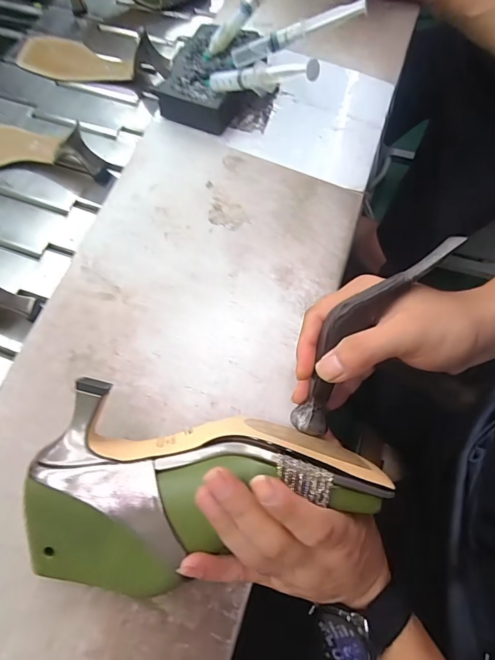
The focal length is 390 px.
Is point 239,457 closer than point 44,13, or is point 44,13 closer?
point 239,457

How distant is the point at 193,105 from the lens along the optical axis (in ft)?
1.337

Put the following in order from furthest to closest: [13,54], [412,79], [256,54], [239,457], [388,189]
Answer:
[388,189] > [412,79] > [13,54] > [256,54] > [239,457]

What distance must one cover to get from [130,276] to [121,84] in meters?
0.344

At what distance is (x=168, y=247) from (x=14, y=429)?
0.207 metres

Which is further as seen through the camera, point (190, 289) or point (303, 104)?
point (303, 104)

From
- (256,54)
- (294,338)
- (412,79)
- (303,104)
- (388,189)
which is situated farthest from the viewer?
(388,189)

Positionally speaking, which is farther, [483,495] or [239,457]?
[483,495]

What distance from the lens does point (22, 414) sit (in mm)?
320

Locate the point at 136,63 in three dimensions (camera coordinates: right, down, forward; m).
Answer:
(-0.151, -0.361, 0.525)

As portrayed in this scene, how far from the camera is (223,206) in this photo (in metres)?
0.395

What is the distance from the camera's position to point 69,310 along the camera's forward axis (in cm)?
35.1

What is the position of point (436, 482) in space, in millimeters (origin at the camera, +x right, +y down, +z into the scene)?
(239, 192, 490)

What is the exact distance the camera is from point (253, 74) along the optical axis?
35.7 cm

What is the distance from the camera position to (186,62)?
42.5 cm

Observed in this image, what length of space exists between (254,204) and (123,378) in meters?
0.214

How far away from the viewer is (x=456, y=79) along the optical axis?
70.1 centimetres

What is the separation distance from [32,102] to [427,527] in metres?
0.755

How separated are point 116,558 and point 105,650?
69 mm

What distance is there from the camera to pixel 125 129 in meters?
0.513

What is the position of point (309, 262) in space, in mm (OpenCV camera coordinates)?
(60, -65, 373)

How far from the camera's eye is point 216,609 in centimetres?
27.0

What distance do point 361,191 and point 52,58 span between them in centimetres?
49.7
